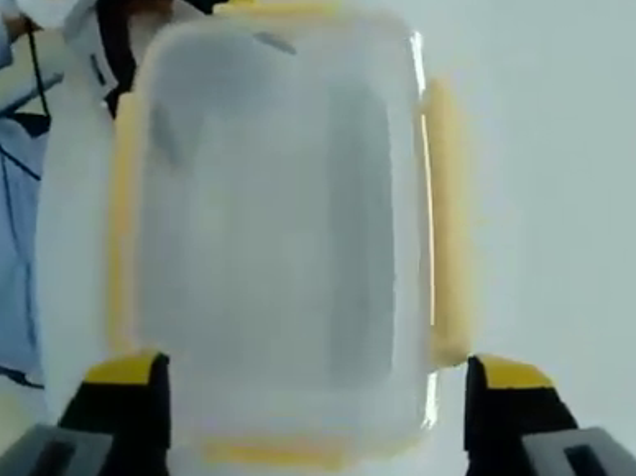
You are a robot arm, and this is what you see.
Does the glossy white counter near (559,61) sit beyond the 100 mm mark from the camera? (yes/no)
yes

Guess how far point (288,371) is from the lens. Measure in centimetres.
20.0 cm, roughly.

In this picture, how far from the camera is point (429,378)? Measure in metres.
Approximately 0.198 m.

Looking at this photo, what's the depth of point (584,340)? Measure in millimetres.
Depth: 197 mm.

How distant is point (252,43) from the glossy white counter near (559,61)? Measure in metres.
0.255 m

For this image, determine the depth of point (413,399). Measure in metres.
0.198 m.

